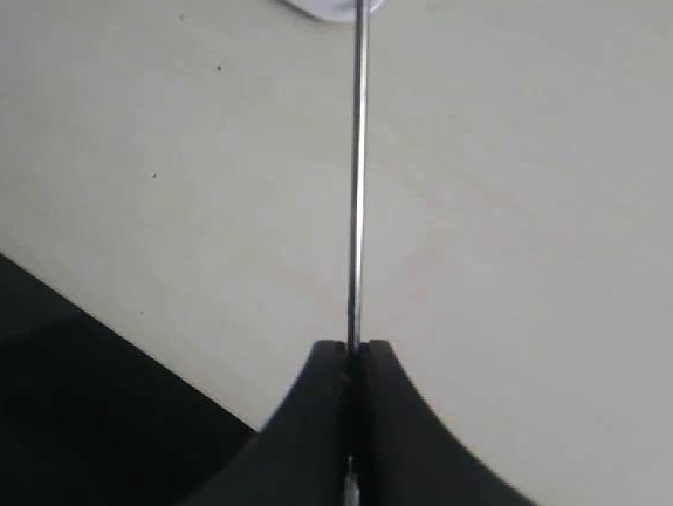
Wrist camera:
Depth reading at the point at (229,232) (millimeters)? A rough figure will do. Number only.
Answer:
337
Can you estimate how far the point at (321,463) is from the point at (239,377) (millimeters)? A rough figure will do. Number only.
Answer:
254
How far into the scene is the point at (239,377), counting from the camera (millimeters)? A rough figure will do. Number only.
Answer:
321
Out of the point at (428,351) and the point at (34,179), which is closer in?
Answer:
point at (428,351)
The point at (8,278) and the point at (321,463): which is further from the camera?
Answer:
point at (8,278)
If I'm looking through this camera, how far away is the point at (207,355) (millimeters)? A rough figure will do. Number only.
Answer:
326
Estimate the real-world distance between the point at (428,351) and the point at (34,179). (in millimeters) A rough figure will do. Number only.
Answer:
261
